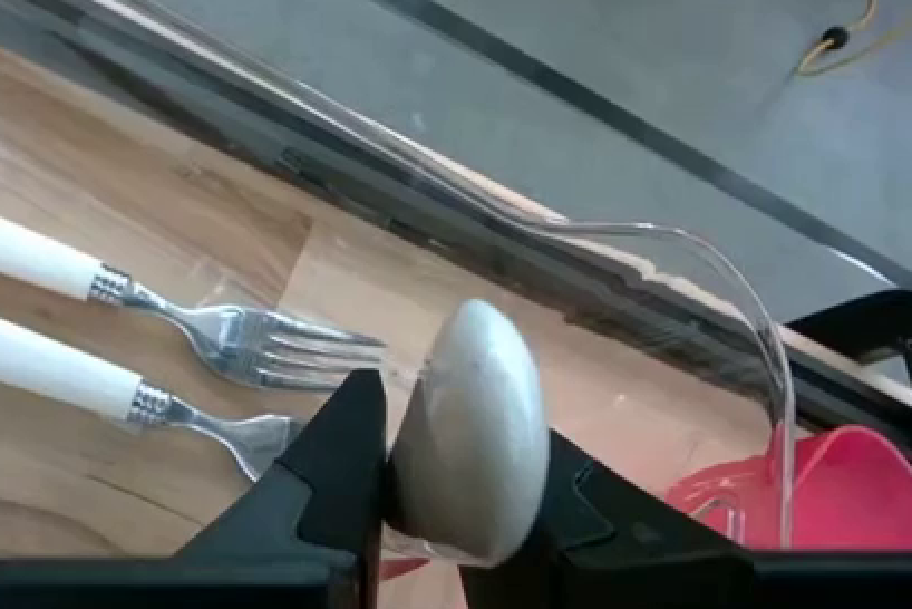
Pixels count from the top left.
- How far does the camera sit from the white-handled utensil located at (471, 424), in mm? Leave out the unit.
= 71
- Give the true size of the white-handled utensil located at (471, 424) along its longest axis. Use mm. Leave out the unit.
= 26
